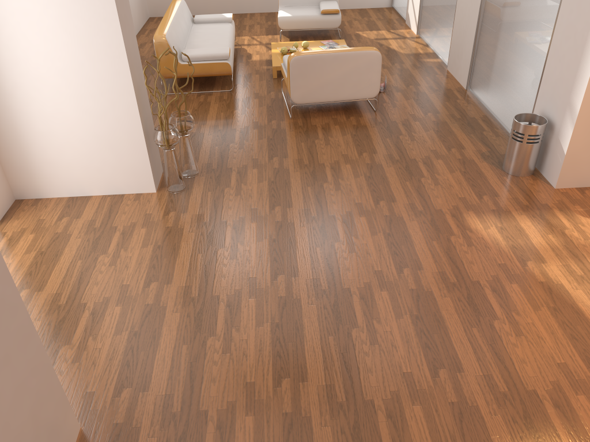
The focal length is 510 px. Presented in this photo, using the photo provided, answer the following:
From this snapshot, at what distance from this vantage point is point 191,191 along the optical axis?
411 cm

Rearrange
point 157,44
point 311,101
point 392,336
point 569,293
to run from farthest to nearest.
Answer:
point 157,44
point 311,101
point 569,293
point 392,336

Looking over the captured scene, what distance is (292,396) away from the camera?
8.24 ft

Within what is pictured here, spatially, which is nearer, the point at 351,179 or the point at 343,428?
the point at 343,428

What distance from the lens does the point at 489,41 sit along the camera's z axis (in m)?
5.11

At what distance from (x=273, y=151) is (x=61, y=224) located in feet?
6.18

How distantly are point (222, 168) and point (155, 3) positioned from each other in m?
5.81

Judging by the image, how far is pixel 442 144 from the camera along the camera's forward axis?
15.3 feet

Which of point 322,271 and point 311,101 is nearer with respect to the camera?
point 322,271

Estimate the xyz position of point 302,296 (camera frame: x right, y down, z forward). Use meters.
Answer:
(0.05, 0.45, 3.09)

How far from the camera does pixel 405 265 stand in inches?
130

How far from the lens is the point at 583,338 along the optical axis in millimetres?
2758

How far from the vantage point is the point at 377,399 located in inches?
97.7

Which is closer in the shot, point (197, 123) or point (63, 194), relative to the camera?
point (63, 194)

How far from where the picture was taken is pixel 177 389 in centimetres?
256

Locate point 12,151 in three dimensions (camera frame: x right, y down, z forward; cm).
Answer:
(-213, -53, 385)

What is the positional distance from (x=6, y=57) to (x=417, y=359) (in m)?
3.27

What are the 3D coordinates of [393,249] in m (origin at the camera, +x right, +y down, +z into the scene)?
(0.66, 0.19, 3.44)

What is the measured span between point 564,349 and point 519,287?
19.3 inches

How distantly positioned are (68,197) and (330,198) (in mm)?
2096

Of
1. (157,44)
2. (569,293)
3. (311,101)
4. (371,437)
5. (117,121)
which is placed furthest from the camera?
(157,44)

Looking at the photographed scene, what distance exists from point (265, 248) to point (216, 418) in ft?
4.30

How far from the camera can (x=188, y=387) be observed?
2.57 meters
